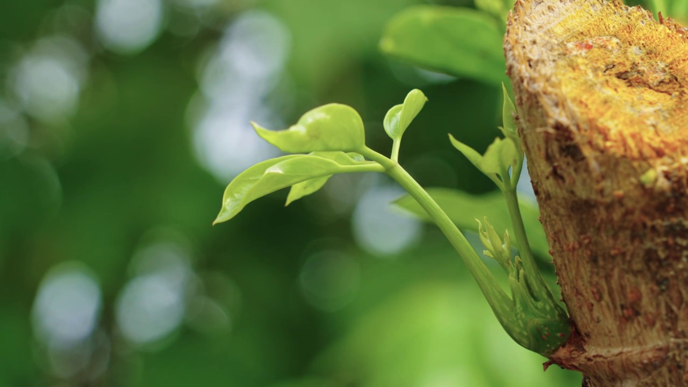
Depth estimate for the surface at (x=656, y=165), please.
15.0 centimeters
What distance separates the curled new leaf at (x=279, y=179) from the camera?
16.8 centimeters
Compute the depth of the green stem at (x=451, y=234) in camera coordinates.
17.1 centimeters
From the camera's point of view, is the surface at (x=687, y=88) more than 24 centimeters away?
no
